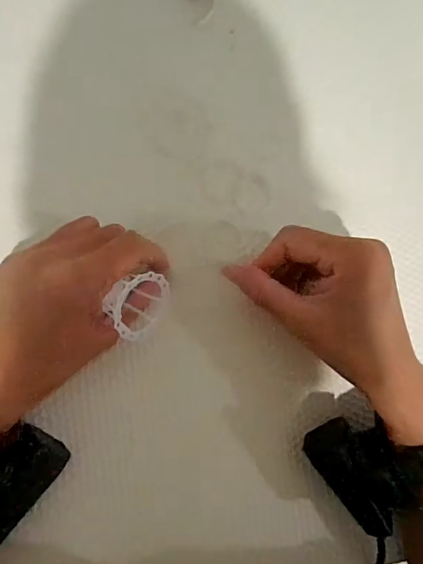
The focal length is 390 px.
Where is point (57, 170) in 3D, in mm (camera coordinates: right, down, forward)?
(-98, -71, 250)

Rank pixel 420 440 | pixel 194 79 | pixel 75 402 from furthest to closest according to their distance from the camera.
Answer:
pixel 194 79, pixel 75 402, pixel 420 440

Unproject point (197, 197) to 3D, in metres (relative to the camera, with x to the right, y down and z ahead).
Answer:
(-0.010, -0.059, 0.273)

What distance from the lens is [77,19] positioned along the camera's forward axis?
0.908 feet

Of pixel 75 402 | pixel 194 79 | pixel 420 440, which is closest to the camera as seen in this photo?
pixel 420 440

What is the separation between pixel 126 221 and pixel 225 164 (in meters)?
0.08

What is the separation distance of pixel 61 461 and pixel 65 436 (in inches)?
0.61

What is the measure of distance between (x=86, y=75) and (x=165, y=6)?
0.09 metres

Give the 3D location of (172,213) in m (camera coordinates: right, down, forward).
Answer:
(-0.026, -0.046, 0.269)

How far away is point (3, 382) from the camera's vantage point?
20.8cm

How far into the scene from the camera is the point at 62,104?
0.25m

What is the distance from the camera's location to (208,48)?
0.946ft

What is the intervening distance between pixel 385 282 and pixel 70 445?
22.0 cm

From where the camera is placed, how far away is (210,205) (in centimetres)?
27.4

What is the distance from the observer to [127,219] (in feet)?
0.86

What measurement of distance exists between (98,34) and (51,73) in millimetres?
49

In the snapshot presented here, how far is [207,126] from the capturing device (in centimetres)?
27.8

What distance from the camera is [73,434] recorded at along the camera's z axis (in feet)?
0.83

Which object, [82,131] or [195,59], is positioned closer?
[82,131]

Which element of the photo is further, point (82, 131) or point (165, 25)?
point (165, 25)

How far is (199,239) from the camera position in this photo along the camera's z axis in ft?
0.89

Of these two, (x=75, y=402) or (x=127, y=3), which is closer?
(x=75, y=402)
